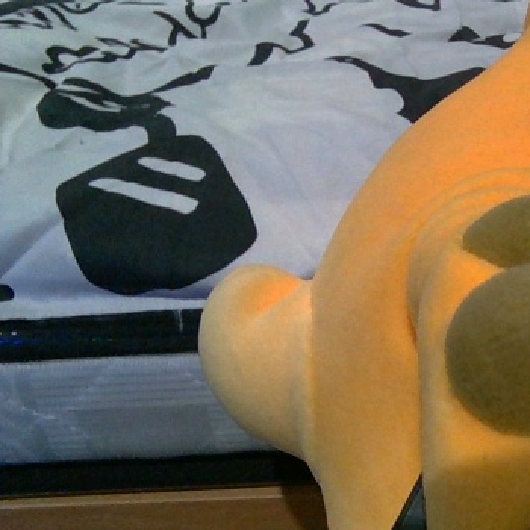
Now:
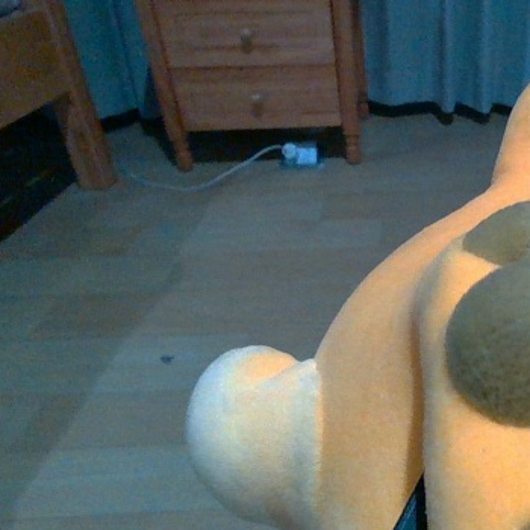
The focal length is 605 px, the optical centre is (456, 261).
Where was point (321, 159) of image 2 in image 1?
hidden
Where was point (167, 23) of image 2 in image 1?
hidden
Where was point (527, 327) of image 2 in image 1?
moved
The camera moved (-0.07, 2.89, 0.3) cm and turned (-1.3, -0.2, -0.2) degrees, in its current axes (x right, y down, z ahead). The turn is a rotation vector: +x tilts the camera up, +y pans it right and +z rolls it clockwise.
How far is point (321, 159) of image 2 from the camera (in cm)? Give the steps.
In image 1: hidden, so can't triangulate
Depth ≈ 149.3 cm
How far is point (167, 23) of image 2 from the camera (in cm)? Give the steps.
In image 1: hidden, so can't triangulate
Depth ≈ 130.2 cm
